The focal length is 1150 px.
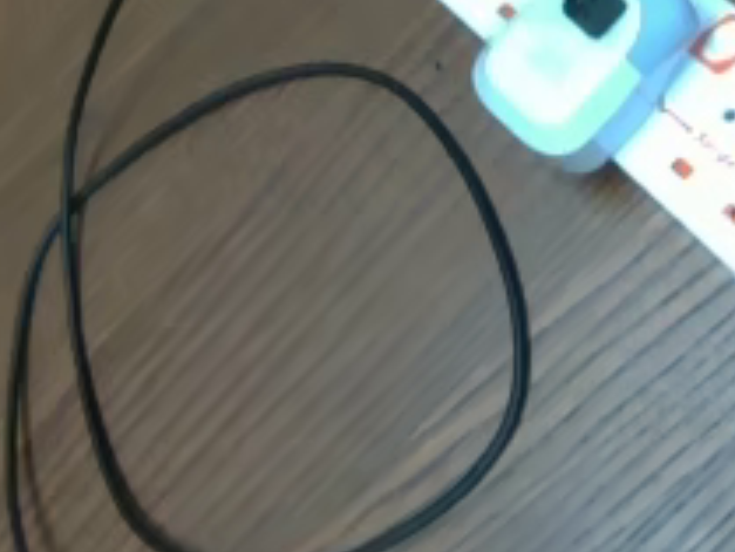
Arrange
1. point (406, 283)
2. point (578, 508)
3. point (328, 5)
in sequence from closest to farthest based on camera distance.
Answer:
point (578, 508), point (406, 283), point (328, 5)

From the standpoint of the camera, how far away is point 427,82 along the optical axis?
0.440 meters

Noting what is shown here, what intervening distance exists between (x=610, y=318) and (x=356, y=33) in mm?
157

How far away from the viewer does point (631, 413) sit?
0.384 metres

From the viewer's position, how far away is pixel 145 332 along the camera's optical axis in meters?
0.475

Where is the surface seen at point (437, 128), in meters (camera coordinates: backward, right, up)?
(-0.432, 0.027, 0.057)

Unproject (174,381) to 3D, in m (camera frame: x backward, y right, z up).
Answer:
(-0.465, -0.077, -0.041)

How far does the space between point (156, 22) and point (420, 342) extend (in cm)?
19.7

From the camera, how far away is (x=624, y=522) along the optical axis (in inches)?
14.92

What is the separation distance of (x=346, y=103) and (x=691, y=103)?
0.145 m

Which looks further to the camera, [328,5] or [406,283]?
[328,5]

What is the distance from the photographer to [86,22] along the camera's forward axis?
1.715 ft

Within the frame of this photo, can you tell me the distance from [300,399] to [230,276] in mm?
60

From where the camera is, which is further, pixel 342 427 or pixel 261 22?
pixel 261 22

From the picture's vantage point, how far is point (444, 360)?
16.36 inches

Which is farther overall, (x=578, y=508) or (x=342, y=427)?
(x=342, y=427)

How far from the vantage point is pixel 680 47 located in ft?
1.166

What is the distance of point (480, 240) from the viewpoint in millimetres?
419

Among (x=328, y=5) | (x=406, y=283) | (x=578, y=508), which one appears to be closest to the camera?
(x=578, y=508)

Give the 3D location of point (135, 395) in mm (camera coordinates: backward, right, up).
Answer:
(-471, -94, -48)

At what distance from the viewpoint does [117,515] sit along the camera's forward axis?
464 mm

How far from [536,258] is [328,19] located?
0.138 m

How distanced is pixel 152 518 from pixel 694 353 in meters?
0.217
